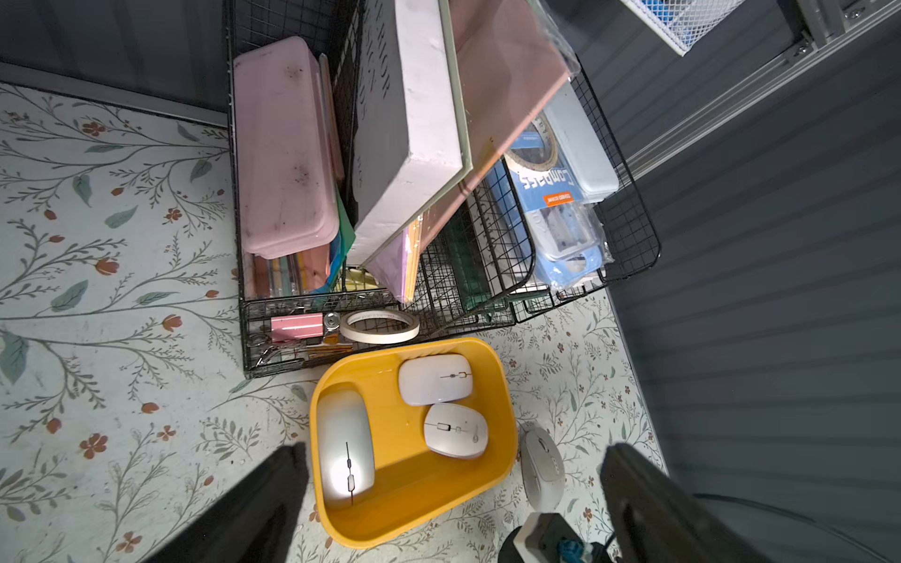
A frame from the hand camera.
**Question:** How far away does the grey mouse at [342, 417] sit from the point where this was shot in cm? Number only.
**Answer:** 33.7

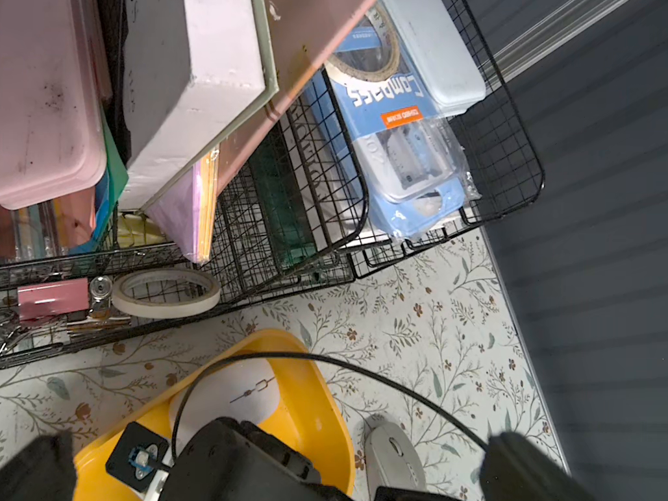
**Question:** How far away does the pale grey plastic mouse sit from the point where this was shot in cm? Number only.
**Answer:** 45.5

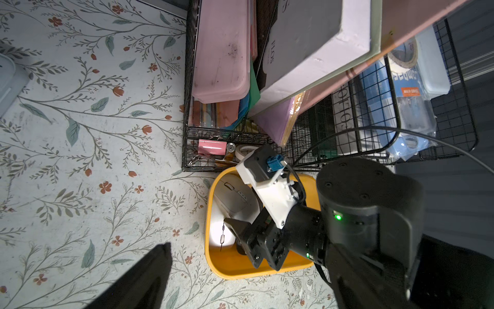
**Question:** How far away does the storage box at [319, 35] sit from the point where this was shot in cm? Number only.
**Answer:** 14.2

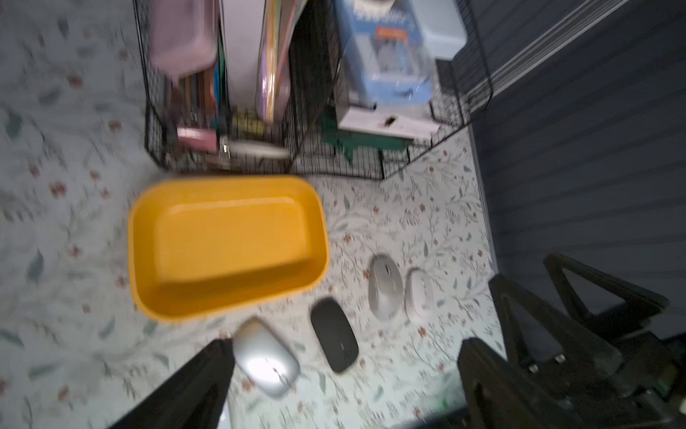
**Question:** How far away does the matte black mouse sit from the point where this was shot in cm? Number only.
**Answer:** 40.5

